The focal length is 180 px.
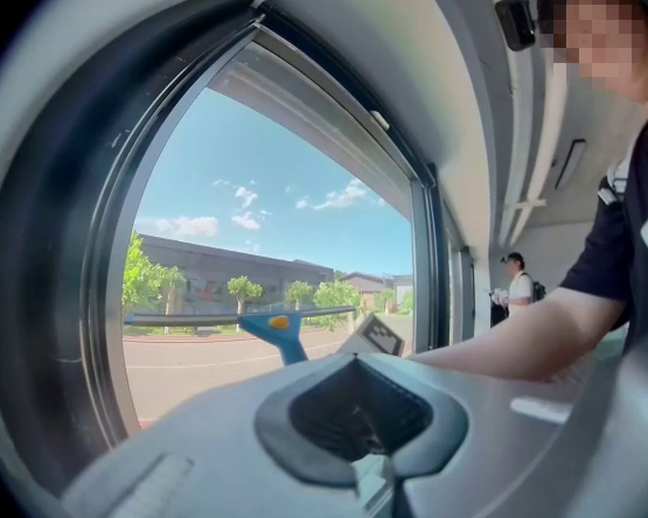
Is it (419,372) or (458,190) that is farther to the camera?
(458,190)

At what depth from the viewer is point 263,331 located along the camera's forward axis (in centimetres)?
20.1

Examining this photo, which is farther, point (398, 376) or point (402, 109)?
point (402, 109)

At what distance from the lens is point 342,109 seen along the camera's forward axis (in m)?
0.437

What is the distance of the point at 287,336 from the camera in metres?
0.201

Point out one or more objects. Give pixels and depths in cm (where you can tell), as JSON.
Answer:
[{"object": "person", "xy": [516, 286]}, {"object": "squeegee", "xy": [277, 329], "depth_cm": 20.6}]

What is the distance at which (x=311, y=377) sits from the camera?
73 mm

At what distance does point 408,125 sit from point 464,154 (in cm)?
29.7

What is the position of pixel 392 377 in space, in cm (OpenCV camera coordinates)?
(3.1, 5.6, 6.8)

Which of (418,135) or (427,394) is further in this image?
(418,135)

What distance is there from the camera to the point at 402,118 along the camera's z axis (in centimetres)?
49.0

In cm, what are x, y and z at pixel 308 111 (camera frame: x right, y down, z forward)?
(-5.5, -43.0, 43.4)

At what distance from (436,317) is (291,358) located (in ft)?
1.979

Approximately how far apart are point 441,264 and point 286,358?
64.9 cm

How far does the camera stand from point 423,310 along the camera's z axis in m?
0.591

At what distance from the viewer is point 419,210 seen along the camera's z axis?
66.1cm

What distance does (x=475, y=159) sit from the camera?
0.553m

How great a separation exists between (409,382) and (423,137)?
796 mm
